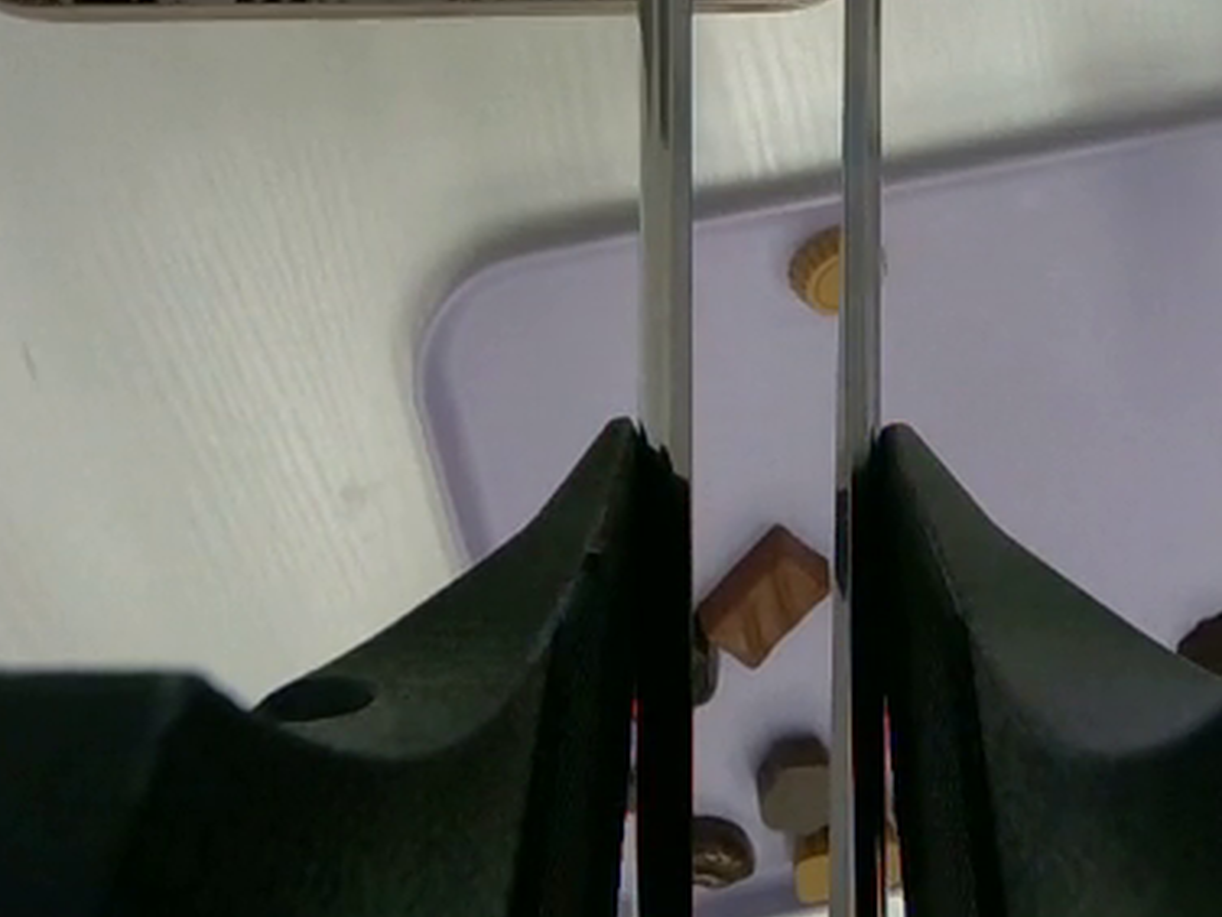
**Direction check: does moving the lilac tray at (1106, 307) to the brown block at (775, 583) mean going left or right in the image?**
left

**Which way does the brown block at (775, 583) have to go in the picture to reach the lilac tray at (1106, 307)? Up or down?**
up

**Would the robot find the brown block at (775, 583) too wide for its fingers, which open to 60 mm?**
no

